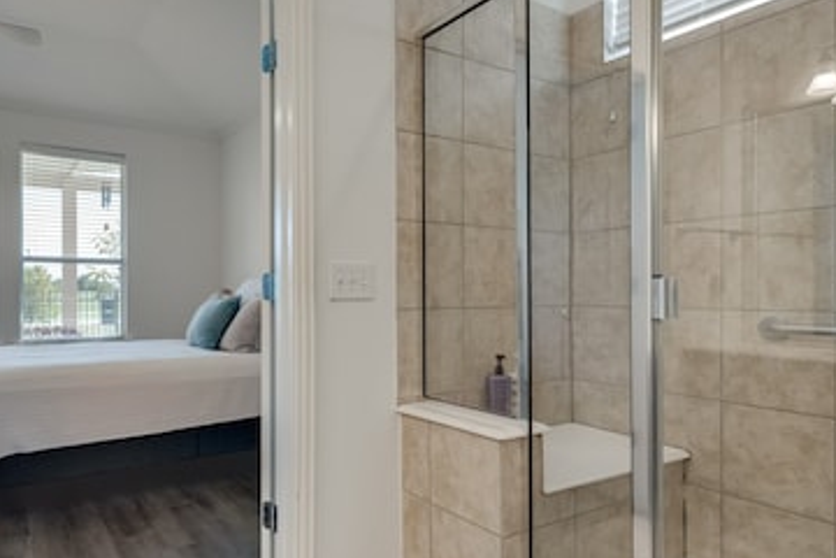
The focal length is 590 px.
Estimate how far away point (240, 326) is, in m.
3.59
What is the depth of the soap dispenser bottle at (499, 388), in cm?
203.5
